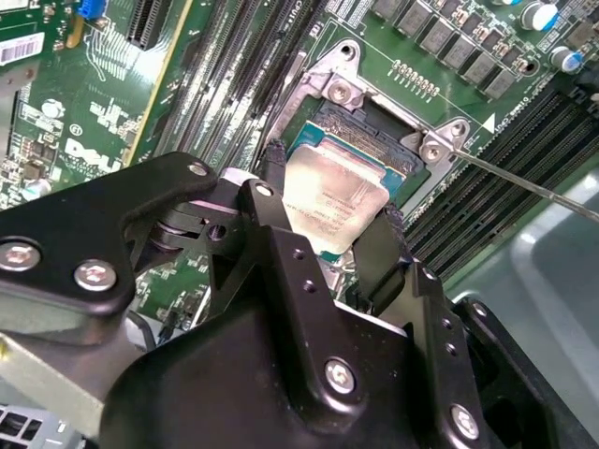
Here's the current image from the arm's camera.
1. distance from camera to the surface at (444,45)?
13 centimeters
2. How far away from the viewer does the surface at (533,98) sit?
14 centimeters
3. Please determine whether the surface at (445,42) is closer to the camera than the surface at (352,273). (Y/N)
Y
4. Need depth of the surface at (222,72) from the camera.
14 centimeters
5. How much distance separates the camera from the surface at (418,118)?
15 centimeters
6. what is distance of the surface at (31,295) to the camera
5 centimeters
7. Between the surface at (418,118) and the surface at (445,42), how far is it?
3 centimeters
